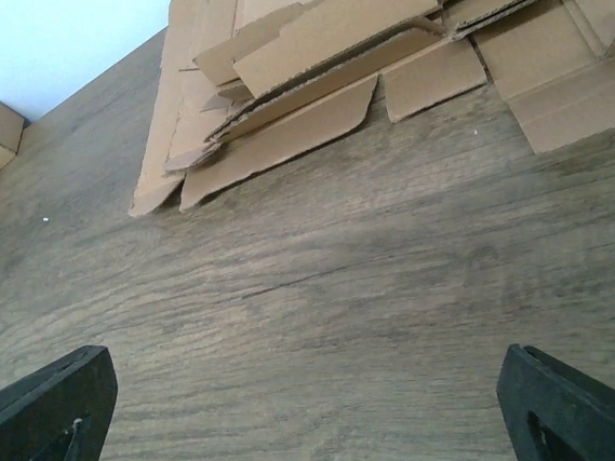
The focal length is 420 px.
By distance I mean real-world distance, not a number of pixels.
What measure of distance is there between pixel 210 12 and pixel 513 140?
0.284m

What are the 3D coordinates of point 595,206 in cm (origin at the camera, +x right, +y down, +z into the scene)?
(12.3, -1.0, 18.0)

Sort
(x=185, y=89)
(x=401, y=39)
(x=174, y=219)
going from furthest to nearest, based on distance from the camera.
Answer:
(x=185, y=89) > (x=174, y=219) > (x=401, y=39)

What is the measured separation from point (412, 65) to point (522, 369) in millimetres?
212

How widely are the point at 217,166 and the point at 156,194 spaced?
75mm

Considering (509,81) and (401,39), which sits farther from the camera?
(401,39)

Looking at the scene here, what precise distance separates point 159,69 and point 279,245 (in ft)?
1.092

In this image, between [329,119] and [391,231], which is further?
[329,119]

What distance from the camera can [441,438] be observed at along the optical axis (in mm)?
176

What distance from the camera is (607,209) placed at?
0.177m

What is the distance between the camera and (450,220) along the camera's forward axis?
21.3 centimetres

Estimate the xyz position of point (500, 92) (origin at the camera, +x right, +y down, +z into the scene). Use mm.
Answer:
(104, -75, 225)

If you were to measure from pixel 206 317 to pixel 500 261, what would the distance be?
0.181 m

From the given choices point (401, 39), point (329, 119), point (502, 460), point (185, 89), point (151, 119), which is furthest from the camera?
point (151, 119)

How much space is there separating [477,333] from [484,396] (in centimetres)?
2.6

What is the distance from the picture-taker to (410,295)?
20.9cm

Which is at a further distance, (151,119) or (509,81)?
(151,119)

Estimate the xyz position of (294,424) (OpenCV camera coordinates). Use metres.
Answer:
(-0.007, 0.098, 0.214)

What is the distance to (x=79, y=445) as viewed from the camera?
0.087 meters

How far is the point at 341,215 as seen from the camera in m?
0.252

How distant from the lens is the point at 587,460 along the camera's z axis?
75mm

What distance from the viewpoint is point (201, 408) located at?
249 millimetres

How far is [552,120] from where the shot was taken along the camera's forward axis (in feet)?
0.666
